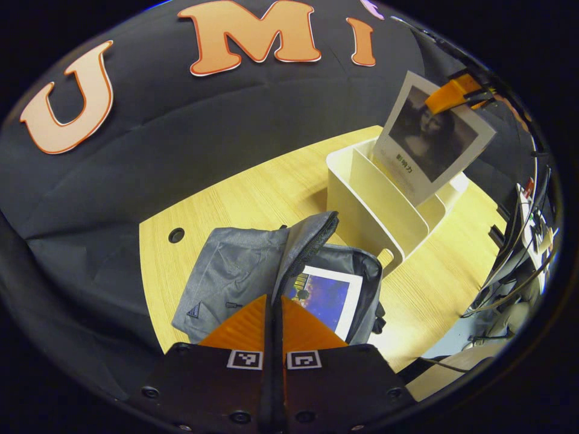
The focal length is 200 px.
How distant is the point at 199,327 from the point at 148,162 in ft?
1.48

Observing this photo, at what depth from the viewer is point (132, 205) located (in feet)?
1.42

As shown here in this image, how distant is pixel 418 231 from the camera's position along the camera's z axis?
1.036 ft

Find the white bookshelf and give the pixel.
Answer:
(367,202)

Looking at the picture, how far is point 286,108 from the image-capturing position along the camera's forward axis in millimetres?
497

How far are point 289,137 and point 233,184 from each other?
266 mm

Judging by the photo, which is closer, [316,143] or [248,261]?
[248,261]

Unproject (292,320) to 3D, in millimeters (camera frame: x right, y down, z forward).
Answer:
(3, 71, 102)

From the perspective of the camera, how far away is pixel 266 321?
0.10 metres

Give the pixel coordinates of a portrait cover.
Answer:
(430, 136)

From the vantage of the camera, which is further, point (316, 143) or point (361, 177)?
point (316, 143)

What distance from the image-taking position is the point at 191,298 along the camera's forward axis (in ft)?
1.02

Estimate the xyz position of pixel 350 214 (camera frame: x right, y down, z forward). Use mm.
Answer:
(119, -6, 363)

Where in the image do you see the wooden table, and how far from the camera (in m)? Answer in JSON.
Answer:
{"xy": [246, 187], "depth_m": 0.582}

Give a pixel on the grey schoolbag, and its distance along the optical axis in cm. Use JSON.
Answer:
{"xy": [239, 271], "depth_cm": 35.8}

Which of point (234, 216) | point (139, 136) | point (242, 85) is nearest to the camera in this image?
point (139, 136)

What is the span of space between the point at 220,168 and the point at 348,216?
0.41m

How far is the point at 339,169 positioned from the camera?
0.40 m

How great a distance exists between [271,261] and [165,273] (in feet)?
0.94

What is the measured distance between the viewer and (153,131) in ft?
1.05

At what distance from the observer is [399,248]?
271mm

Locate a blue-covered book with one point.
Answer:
(330,296)
